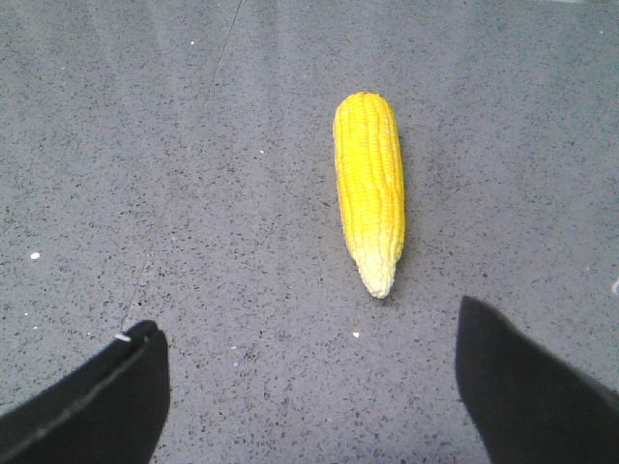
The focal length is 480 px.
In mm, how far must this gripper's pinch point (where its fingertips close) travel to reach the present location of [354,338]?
190

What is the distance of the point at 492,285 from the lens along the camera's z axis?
32.6 cm

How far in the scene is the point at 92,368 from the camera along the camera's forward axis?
90mm

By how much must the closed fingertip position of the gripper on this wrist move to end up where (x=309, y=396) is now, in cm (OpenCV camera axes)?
(-0.2, 7.0, 16.0)

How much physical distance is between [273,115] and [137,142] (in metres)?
0.12

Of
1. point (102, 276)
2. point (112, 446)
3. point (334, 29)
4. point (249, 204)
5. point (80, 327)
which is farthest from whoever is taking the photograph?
point (334, 29)

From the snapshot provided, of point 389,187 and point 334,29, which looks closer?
point 389,187

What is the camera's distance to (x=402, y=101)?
458 mm

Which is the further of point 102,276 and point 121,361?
point 102,276

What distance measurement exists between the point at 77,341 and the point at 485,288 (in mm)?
265

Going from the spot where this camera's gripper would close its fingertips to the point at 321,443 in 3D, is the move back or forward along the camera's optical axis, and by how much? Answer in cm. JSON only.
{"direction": "forward", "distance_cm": 14.4}

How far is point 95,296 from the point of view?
1.038ft

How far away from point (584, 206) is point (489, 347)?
12.98 inches

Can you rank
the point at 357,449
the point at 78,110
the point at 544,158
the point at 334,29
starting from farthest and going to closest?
the point at 334,29
the point at 78,110
the point at 544,158
the point at 357,449

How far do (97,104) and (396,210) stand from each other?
11.91 inches

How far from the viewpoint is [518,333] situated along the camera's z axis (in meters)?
0.10

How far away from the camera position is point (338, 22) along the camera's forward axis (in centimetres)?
55.1

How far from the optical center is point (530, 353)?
0.09 meters

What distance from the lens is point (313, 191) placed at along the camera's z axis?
1.247 feet

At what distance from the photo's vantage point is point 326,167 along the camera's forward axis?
15.69 inches

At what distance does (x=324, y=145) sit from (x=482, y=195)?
13.7 centimetres

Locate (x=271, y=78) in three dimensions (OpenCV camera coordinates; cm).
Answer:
(-3.5, -14.3, 47.9)

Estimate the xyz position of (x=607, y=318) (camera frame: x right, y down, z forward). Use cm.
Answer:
(19.5, 6.3, 31.1)

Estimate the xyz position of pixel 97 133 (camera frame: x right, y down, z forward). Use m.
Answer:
(-0.183, -0.076, 0.421)

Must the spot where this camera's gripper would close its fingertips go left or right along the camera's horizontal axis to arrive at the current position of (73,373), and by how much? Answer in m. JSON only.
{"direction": "left", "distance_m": 0.046}

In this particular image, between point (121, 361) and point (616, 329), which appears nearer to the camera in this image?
point (121, 361)

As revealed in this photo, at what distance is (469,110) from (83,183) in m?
0.34
